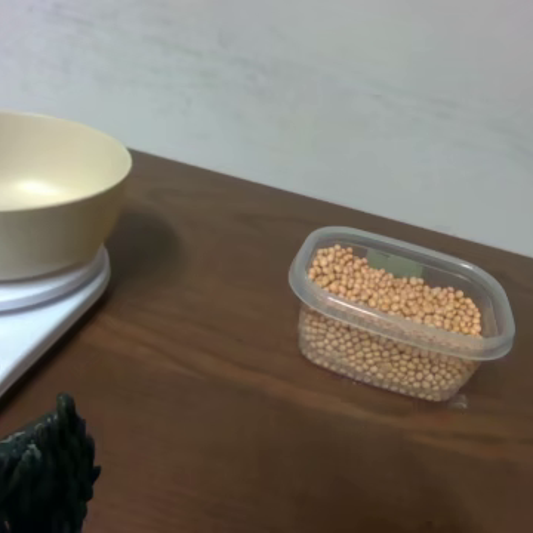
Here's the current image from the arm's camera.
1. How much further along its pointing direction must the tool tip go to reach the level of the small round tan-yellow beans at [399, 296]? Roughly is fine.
26 centimetres
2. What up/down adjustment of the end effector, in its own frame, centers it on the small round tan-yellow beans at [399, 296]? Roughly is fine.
down by 11 centimetres
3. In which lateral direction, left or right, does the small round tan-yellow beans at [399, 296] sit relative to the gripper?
right
